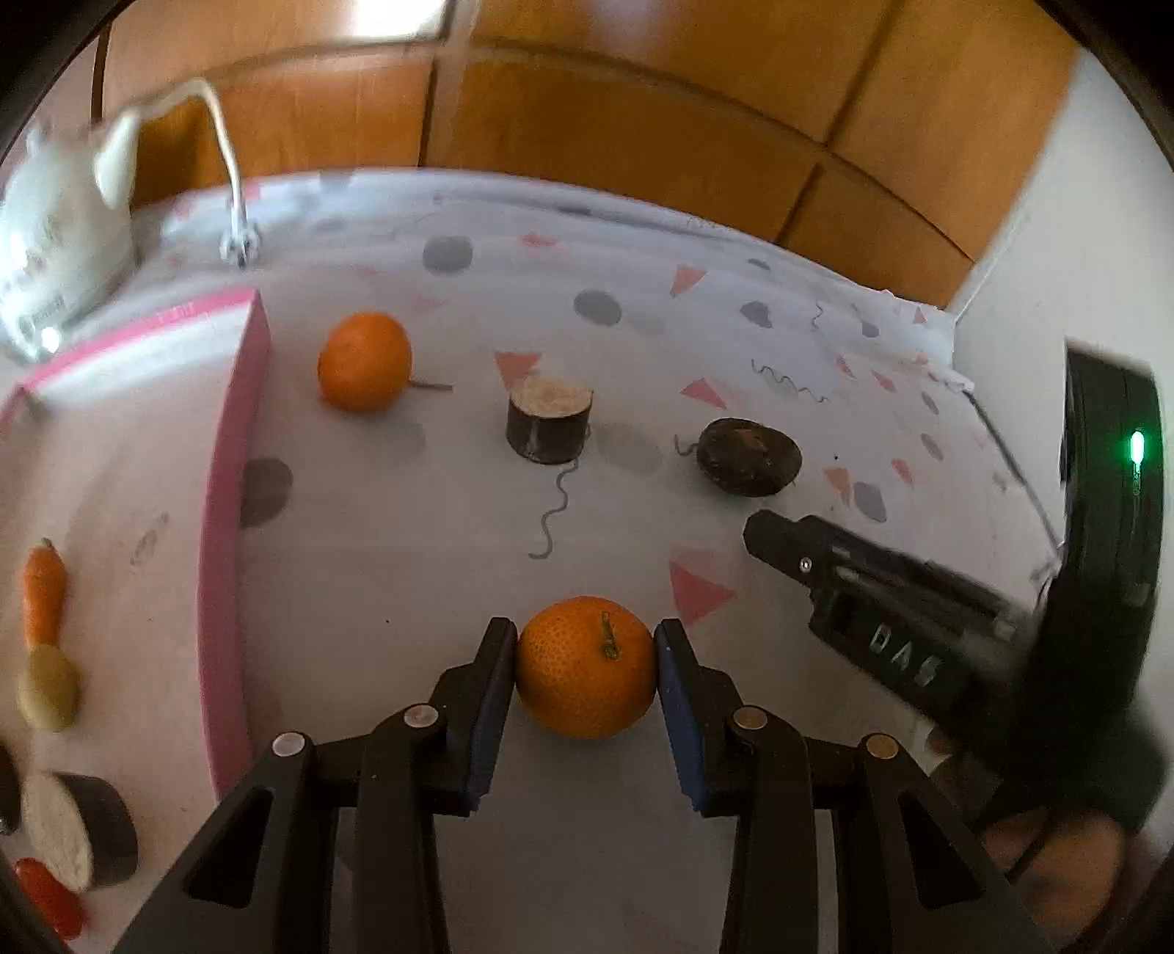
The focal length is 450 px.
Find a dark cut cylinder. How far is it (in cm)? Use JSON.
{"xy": [548, 409], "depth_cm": 16.6}
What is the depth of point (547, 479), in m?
0.174
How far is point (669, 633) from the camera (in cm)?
10.9
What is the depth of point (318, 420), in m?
0.156
